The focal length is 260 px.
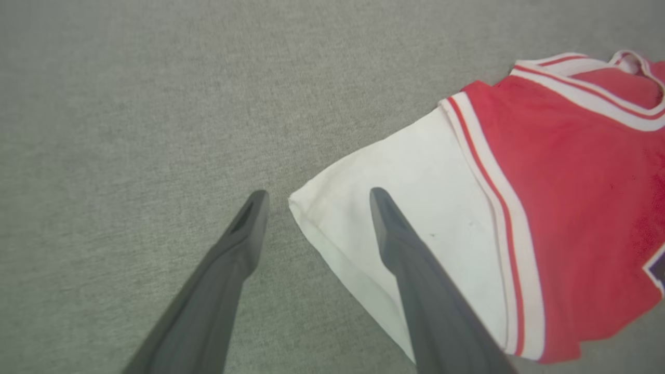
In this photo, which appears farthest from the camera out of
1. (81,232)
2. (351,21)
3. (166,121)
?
(351,21)

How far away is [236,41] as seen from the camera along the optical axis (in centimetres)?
19.4

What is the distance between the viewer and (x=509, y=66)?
20.4 centimetres

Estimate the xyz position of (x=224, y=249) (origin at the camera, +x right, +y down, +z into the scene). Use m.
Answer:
(-0.032, 0.022, 0.076)

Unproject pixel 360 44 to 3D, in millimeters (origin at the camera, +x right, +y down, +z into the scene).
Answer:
(23, -106, 201)

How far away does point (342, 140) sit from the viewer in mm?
168

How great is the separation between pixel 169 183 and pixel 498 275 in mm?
198

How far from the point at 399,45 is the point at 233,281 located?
20.6 centimetres

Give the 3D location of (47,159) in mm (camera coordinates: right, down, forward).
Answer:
(-178, -11, 150)

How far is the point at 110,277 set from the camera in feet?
0.43

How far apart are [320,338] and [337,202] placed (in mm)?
74

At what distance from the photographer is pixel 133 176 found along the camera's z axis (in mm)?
149

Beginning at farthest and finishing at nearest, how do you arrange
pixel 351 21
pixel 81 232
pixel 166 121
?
pixel 351 21
pixel 166 121
pixel 81 232

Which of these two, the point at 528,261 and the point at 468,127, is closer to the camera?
the point at 528,261

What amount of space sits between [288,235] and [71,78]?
7.72 inches

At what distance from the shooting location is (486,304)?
13.6 cm

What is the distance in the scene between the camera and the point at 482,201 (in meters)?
0.15

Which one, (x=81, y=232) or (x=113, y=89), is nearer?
(x=81, y=232)

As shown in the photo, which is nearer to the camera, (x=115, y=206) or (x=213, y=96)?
(x=115, y=206)

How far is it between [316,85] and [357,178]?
2.98 inches

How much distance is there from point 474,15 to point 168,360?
0.997ft

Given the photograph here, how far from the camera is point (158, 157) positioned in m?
0.15

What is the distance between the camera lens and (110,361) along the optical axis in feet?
0.39
